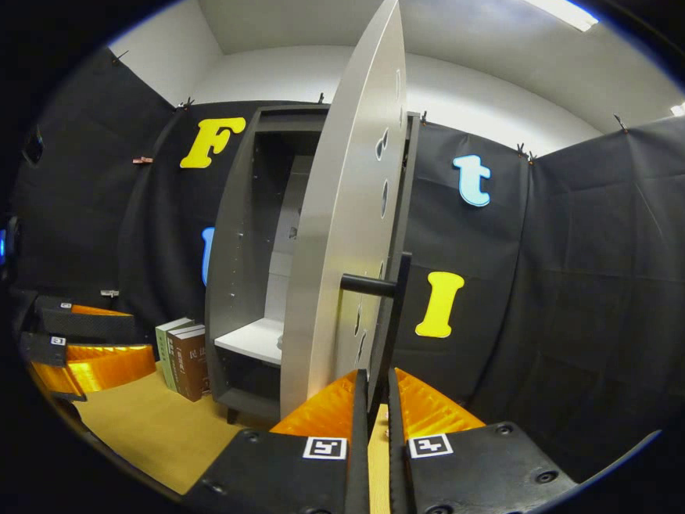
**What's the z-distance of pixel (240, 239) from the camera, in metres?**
0.540 metres

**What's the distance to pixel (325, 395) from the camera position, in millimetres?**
100 millimetres

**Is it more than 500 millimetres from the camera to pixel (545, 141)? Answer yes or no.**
yes

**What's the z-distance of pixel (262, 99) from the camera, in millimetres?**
995 millimetres

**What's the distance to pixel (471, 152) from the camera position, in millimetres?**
925 millimetres

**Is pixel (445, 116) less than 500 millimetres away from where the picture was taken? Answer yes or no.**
no

